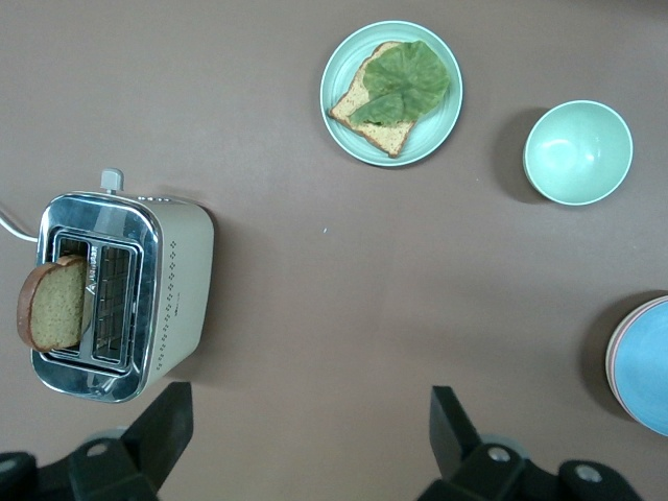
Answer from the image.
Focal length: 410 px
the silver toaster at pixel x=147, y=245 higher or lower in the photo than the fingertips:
Higher.
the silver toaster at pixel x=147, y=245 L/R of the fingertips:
Left.
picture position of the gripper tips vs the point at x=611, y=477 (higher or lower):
Higher.
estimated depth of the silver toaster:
464 millimetres.
